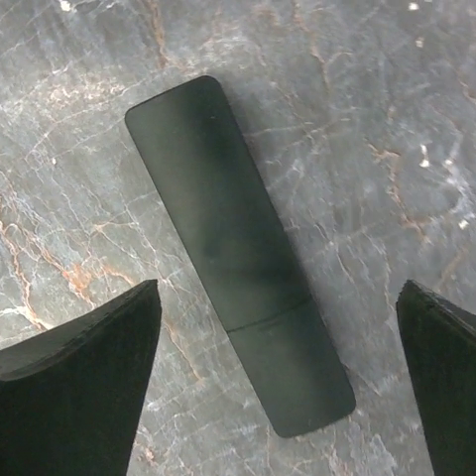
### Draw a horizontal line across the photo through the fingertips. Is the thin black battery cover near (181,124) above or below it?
The thin black battery cover near (181,124) appears above the fingertips in the photo.

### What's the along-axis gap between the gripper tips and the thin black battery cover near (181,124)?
0.051 m in the pointing direction.

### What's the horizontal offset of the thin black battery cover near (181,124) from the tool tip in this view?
My estimate is 0.036 m left.

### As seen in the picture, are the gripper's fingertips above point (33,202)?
No.

